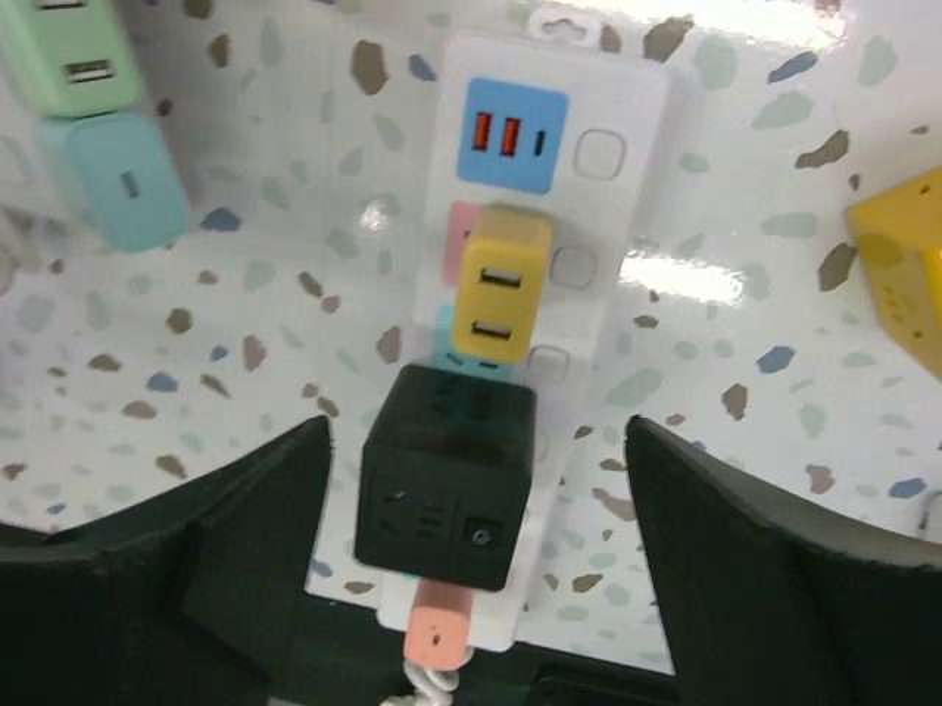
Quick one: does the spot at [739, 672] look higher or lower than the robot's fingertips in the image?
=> Lower
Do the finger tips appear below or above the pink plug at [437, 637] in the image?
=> Above
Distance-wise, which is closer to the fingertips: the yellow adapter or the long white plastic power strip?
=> The yellow adapter
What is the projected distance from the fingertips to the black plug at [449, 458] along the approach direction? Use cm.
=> 1.8 cm
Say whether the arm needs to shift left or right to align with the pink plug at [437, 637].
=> Left
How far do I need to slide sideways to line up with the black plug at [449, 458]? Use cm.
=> 1.0 cm to the left
